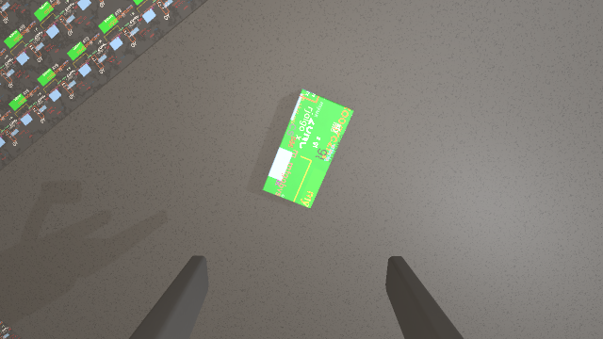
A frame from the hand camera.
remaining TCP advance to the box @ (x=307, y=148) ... 28.3 cm
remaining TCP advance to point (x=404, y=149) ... 33.0 cm
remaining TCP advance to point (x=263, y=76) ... 33.8 cm
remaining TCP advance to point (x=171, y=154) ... 33.8 cm
